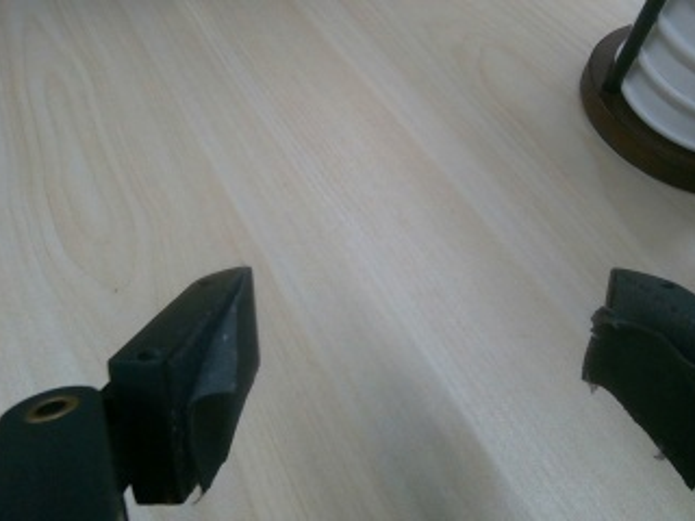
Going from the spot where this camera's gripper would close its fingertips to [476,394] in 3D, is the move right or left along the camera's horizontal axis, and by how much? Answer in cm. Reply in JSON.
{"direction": "right", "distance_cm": 2.4}

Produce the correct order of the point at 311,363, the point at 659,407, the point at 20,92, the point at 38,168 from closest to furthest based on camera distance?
the point at 659,407 → the point at 311,363 → the point at 38,168 → the point at 20,92

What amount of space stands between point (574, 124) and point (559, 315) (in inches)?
3.87

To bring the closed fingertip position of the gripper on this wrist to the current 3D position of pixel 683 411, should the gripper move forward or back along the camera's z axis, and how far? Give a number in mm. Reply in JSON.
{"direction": "back", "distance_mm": 41}

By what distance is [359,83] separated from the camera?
8.74 inches

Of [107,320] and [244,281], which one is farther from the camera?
[107,320]

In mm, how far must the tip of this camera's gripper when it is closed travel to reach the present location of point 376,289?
57

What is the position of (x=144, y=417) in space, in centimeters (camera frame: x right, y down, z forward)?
(-2.8, 2.2, 6.7)

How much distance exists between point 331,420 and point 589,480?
3.13 inches

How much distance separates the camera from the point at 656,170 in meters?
0.189

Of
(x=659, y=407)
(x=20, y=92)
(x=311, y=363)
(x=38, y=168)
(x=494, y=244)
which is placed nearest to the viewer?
(x=659, y=407)

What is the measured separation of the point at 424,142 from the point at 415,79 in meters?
0.041

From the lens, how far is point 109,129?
0.207 metres

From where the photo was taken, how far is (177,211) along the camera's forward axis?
0.186 metres

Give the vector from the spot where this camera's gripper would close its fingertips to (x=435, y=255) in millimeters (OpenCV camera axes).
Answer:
(16, -9, 63)

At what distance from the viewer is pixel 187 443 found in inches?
2.77

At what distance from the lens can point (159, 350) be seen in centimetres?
6.8

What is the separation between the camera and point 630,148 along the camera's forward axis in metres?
0.192

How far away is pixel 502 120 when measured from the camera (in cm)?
20.9

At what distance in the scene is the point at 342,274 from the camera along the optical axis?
0.171 metres

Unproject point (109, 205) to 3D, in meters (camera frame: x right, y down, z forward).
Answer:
(-0.091, -0.021, 0.187)

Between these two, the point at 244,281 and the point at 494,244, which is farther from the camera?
the point at 494,244

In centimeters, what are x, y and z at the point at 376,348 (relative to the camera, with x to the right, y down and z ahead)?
(1.0, 2.9, 15.7)

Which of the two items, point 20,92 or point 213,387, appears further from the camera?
point 20,92

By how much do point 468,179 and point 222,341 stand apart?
0.141 m

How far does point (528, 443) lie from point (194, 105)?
19.1cm

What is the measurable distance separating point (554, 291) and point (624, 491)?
0.218ft
